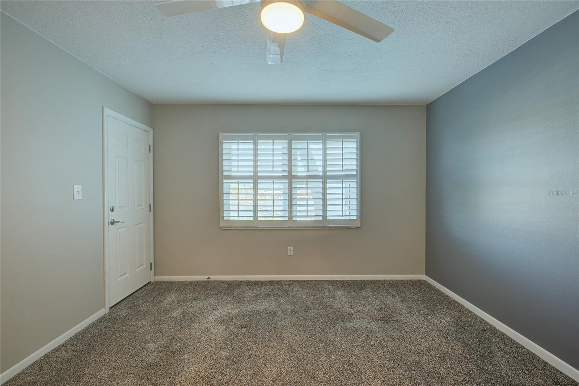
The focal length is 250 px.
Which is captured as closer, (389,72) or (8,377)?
(8,377)

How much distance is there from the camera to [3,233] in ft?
5.46

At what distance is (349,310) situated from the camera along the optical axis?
264 centimetres

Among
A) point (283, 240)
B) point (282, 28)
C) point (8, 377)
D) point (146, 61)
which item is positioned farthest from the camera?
point (283, 240)

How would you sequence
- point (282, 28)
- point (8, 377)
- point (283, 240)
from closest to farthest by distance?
point (282, 28)
point (8, 377)
point (283, 240)

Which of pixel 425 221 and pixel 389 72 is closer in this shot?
pixel 389 72

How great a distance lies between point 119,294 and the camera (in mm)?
2801

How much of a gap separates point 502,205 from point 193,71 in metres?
3.15

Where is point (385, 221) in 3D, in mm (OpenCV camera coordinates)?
(1349, 397, 3520)

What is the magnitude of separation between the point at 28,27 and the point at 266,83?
74.4 inches

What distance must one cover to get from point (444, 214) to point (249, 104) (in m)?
2.90

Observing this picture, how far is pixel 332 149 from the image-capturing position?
11.3 feet

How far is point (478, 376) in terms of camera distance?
1711 millimetres

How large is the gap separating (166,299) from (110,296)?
0.54 m

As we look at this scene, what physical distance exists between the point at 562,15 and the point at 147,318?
4134mm

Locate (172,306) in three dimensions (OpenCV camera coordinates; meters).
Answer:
(-1.27, 1.23, 2.73)

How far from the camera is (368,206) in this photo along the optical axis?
3512mm

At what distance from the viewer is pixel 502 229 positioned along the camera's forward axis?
2.25 metres

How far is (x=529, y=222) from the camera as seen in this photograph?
2006 mm

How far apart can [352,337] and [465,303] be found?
146 centimetres

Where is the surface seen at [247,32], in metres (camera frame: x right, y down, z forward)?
(-0.31, -1.20, 1.88)

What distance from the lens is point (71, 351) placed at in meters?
1.99

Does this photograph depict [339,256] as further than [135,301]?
Yes
